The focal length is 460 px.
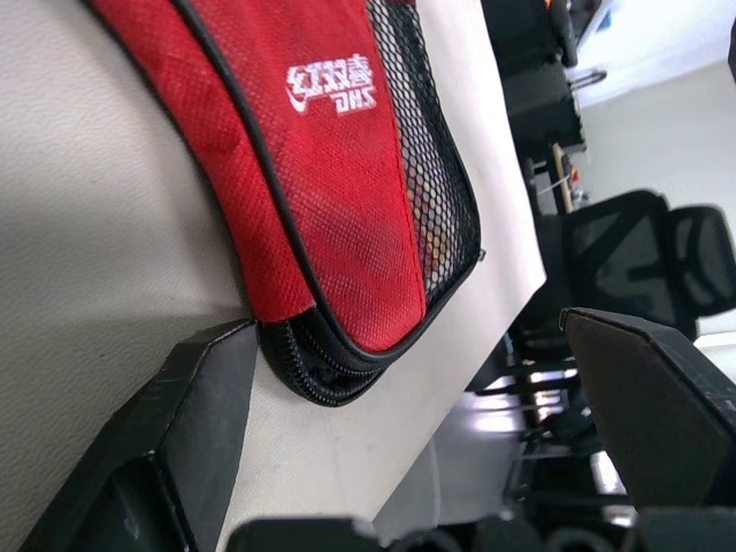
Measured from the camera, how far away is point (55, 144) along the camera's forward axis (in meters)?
0.081

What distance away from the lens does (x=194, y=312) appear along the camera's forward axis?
0.101m

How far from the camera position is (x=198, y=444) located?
0.068m

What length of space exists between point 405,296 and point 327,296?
0.048 metres

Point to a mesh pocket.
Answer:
(426, 173)

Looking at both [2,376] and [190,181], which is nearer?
[2,376]

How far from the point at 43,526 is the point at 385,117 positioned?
5.68 inches

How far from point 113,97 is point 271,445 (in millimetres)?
89

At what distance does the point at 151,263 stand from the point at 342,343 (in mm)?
51

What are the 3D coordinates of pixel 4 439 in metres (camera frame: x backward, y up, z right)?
(-0.070, -0.025, -0.057)

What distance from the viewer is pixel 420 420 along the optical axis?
0.671 ft

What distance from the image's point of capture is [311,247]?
0.359ft

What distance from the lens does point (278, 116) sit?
104mm

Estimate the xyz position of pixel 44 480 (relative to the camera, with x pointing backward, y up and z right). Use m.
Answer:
(-0.074, -0.033, -0.054)

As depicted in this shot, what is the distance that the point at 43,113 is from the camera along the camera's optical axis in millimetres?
80

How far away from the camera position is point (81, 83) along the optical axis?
0.283 feet

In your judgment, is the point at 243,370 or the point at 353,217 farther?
the point at 353,217

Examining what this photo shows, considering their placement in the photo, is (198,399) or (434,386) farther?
(434,386)
